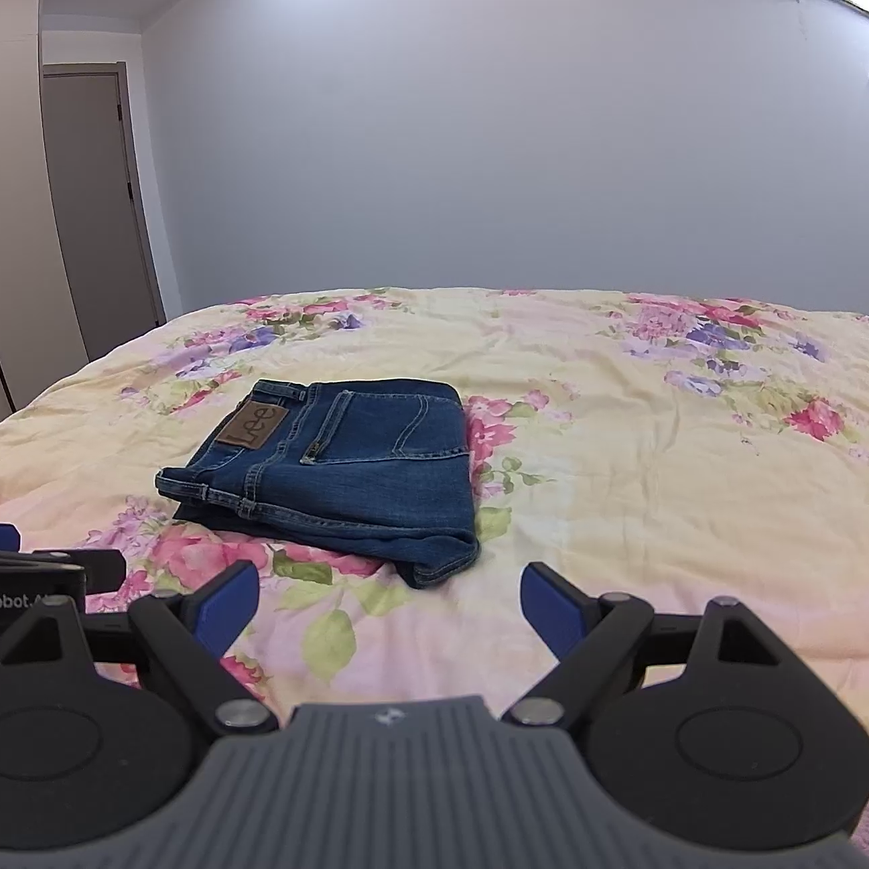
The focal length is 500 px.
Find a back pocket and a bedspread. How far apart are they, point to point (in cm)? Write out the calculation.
Back pocket: pixel (362, 425), depth: about 46.6 cm
Bedspread: pixel (678, 453), depth: about 42.2 cm
Difference across the image: about 30.2 cm
Depth difference = 46.6 - 42.2 = 4.4 cm
Total distance = sqrt(difference across the image^2 + depth difference^2) = sqrt(30.2^2 + 4.4^2) = 30.5 cm
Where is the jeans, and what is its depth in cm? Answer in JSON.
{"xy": [354, 468], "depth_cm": 40.1}
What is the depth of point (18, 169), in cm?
133.1
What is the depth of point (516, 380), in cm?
59.2
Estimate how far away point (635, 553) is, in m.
0.325
